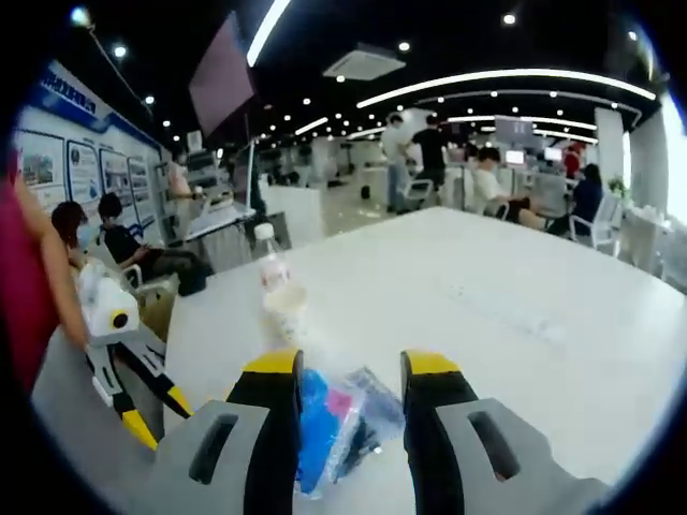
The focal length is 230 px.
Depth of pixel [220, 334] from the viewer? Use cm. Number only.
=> 38
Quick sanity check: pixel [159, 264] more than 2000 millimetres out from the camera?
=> No
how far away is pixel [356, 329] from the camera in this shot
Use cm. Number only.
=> 37
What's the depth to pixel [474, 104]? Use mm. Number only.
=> 3801
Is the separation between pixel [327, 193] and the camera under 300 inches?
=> Yes
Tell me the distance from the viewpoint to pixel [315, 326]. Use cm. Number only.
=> 39
